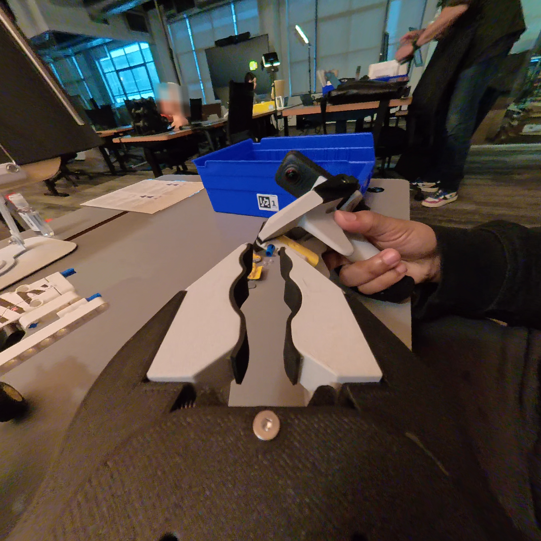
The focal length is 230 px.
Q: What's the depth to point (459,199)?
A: 1936 millimeters
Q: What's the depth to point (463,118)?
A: 1506 millimeters
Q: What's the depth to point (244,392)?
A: 179 millimeters
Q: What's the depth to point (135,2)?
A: 4494 millimeters
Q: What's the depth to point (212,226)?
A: 423 millimeters
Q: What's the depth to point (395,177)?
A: 2105 millimeters
